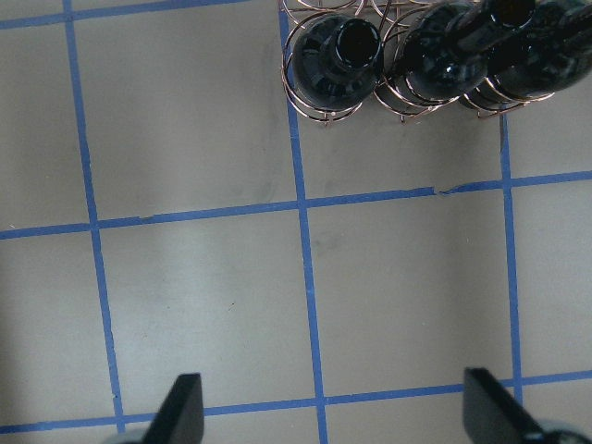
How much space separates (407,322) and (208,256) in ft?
0.809

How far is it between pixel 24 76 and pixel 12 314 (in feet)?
0.920

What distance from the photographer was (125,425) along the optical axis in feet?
1.700

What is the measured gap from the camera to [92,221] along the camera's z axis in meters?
0.498

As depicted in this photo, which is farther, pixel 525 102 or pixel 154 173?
pixel 154 173

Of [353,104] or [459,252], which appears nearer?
[353,104]

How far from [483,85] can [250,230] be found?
285 mm

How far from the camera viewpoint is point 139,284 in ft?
1.654

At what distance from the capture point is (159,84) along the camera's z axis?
485 millimetres

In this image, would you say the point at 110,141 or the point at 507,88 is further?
the point at 110,141

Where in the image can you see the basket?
(305,102)

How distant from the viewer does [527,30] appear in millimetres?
328

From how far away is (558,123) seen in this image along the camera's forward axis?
485mm

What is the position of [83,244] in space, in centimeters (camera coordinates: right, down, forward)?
(-25.5, 3.0, 50.1)

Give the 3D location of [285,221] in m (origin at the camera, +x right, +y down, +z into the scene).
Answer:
(-0.019, 0.003, 0.497)

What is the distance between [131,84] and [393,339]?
0.424m

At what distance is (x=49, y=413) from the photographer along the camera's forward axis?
518 millimetres

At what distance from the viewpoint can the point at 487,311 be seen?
50.3 cm
